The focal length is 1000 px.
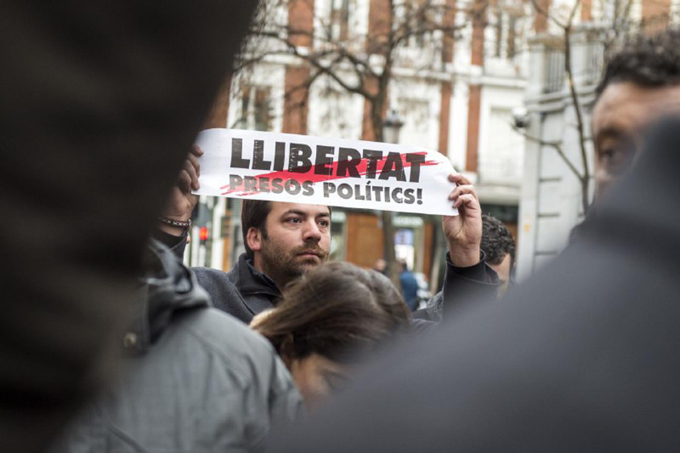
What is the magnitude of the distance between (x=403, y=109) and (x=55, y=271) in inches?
741

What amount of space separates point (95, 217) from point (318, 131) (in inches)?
785

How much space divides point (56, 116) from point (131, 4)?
7 cm

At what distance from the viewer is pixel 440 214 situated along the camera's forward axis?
3436mm

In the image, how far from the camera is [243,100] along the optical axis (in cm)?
1592

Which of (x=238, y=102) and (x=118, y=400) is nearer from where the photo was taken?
(x=118, y=400)

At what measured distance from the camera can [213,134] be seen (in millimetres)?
3660

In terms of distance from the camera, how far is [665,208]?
0.68 m

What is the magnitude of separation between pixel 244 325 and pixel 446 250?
6.55 ft

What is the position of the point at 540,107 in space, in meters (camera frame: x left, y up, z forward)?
(-3.87, 2.30, 19.34)

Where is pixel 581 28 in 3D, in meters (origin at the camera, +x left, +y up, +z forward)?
(-3.84, 3.16, 15.95)

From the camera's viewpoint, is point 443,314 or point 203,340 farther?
point 443,314

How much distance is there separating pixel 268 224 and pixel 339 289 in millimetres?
2220

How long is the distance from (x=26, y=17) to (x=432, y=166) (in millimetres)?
3267

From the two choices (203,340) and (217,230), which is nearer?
(203,340)

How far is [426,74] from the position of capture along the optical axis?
822 inches

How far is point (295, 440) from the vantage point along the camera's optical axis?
0.65 meters

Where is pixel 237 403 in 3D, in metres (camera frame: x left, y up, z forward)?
(0.15, -0.25, 1.43)

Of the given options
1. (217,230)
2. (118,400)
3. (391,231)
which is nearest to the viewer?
(118,400)

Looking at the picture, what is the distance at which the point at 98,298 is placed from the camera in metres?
0.57

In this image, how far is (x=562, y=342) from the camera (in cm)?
64

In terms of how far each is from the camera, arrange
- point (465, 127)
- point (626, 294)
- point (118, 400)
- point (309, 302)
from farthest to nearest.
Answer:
point (465, 127) > point (309, 302) > point (118, 400) > point (626, 294)

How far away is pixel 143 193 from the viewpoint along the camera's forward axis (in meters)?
0.56
